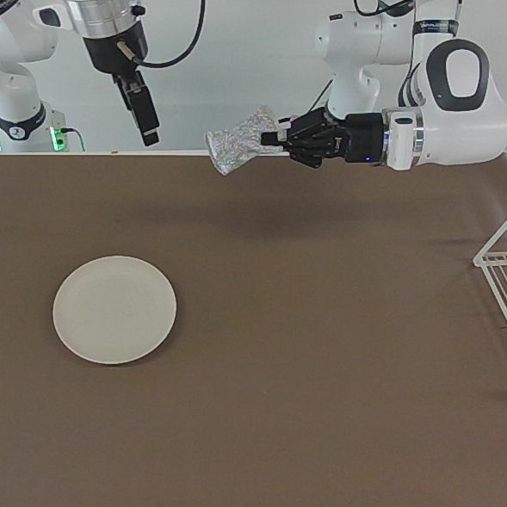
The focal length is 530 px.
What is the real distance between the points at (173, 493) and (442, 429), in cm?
45.8
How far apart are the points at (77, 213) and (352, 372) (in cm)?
64.2
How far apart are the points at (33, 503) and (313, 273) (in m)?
0.651
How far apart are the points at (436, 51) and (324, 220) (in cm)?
44.3
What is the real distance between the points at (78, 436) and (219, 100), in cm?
137.9
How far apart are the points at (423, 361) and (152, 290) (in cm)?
51.2
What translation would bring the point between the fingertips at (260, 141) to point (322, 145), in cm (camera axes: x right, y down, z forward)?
8.9, 1.3, -3.4
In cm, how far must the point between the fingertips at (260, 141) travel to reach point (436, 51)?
27.9
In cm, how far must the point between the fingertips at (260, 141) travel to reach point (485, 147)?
31.9
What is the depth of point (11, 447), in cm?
85.4
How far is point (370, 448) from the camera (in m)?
0.861
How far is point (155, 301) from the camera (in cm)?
100.7
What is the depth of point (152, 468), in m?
0.839
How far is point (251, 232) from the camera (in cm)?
111.5
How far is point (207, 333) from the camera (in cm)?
97.9
